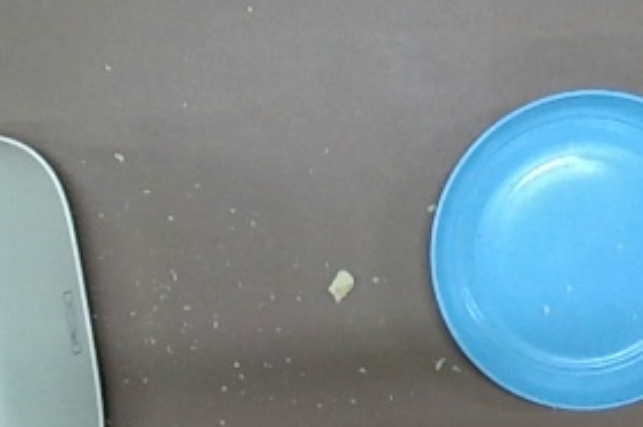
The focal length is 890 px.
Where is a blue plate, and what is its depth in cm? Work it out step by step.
Position in the image: (589, 226)
Edge pixels: (590, 90), (590, 407)
Apparent size = 407 − 90 = 317 px
True size ≈ 19.8 cm
Distance from the camera = focal length × true size ÷ apparent size = 890 × 19.8 ÷ 317 = 55.6 cm
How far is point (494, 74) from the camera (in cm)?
55.6
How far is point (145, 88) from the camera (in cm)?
54.3
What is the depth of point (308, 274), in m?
0.563
